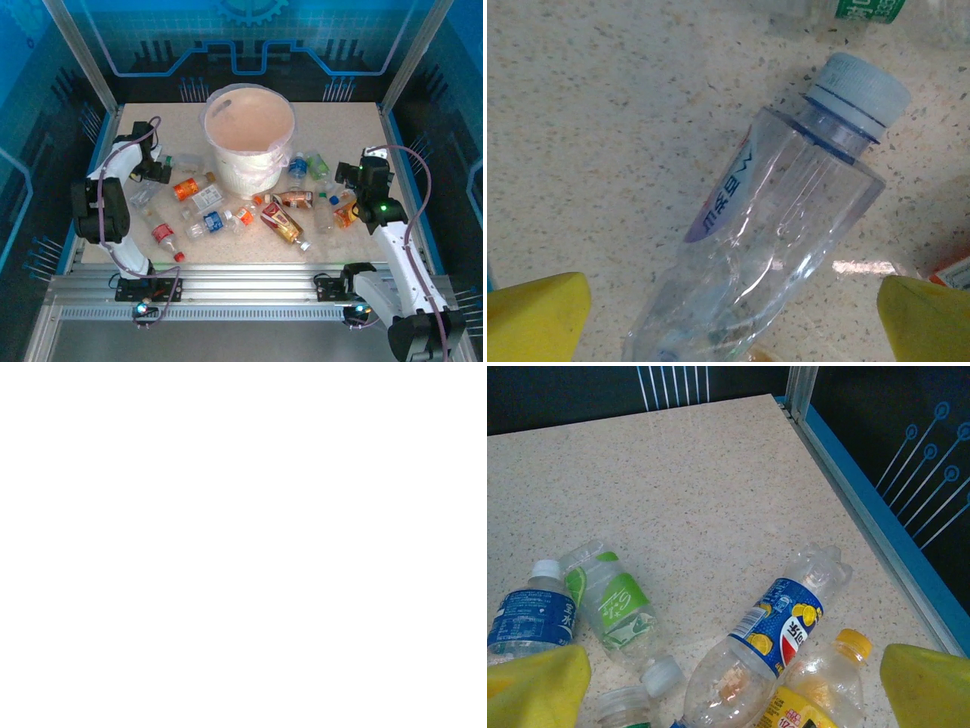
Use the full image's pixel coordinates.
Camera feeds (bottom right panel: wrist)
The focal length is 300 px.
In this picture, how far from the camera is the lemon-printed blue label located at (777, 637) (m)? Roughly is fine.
Maybe 0.25 metres.

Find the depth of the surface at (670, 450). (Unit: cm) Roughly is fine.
The depth is 46 centimetres.

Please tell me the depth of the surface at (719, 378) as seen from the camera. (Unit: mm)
I'd say 507 millimetres.

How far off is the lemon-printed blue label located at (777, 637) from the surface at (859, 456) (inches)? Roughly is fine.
13 inches or so.

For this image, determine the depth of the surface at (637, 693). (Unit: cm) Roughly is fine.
Maybe 24 centimetres.

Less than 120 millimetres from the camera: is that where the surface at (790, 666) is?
No.

